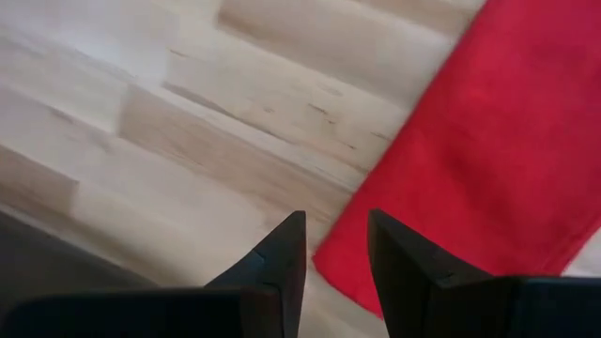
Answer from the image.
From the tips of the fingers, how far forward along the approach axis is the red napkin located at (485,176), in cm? That'd be 6.0 cm.
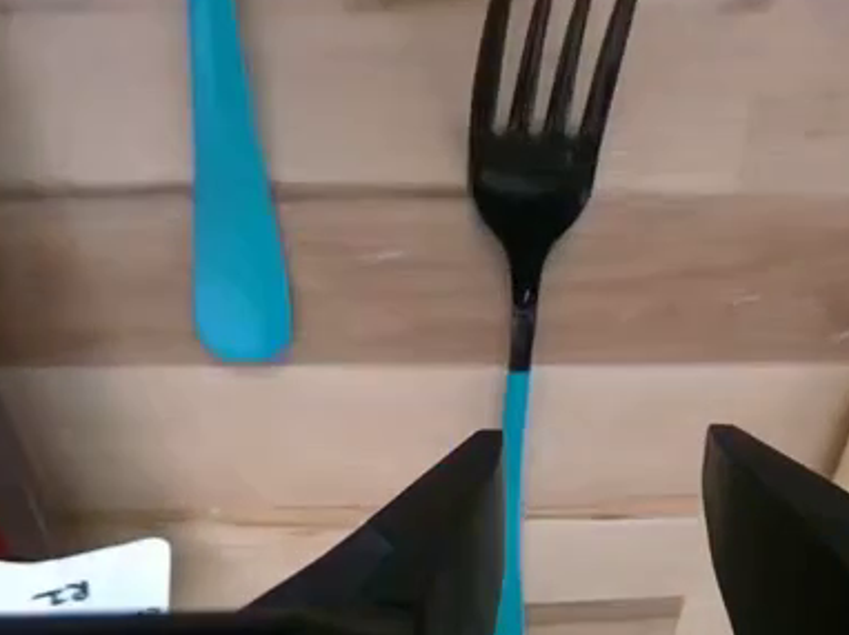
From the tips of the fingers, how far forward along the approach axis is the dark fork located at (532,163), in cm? That'd be 5.4 cm.
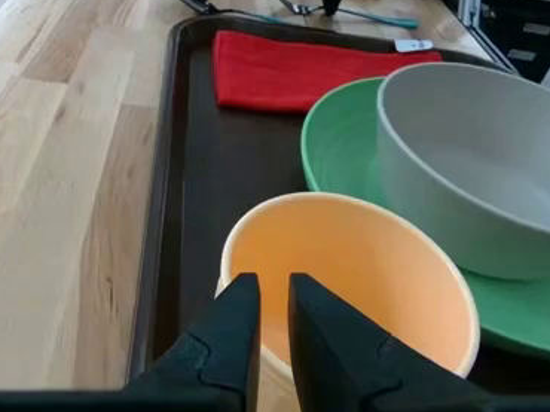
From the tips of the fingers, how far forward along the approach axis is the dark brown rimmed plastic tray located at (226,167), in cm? That'd be 23.4 cm.
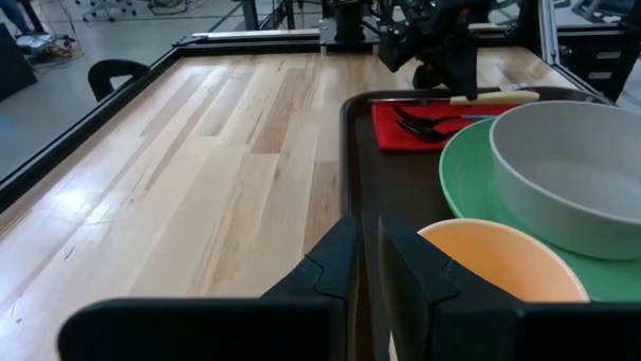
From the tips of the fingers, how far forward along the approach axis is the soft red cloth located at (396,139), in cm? That'd be 31.4 cm.
